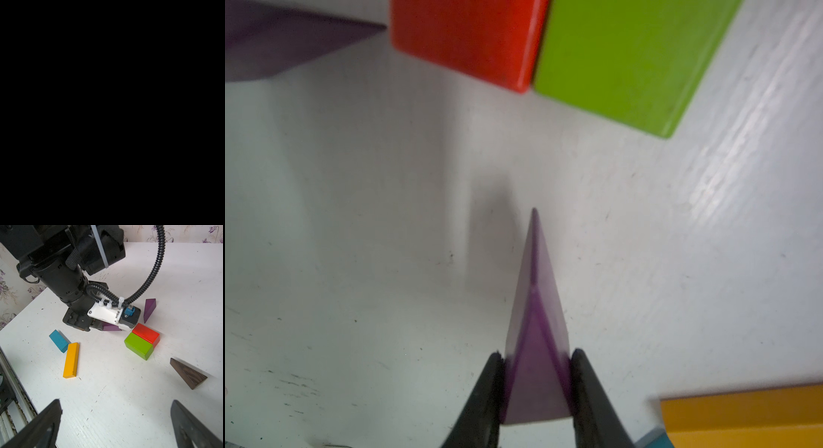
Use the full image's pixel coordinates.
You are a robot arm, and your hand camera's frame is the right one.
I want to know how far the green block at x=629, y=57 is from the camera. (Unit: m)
0.043
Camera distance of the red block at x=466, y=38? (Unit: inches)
1.9
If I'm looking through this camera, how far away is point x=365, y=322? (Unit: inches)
6.4
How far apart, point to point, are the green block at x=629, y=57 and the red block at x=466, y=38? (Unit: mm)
30
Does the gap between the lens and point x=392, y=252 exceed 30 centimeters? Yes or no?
No
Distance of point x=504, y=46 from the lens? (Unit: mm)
47
